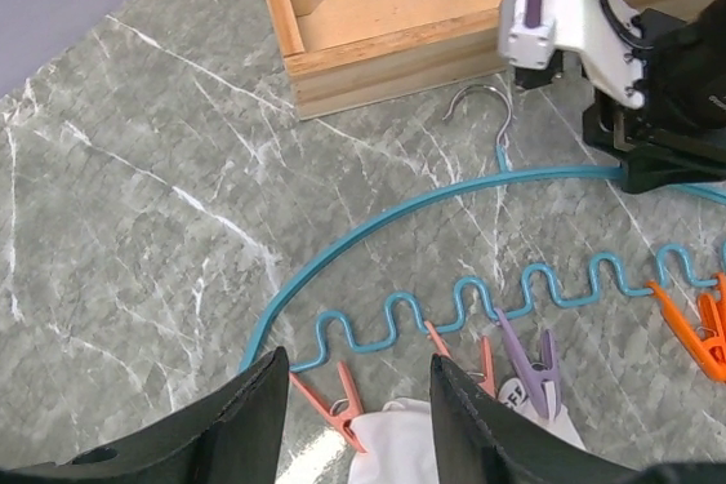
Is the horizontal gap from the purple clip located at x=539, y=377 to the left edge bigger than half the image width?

Yes

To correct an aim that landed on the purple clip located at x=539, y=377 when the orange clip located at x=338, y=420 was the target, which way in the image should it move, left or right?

Left

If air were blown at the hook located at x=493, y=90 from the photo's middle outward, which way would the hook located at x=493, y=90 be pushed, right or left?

Right

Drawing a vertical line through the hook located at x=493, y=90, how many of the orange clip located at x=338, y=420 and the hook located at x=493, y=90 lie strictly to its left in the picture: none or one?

One

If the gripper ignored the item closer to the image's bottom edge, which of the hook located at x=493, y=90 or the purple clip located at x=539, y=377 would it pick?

The hook

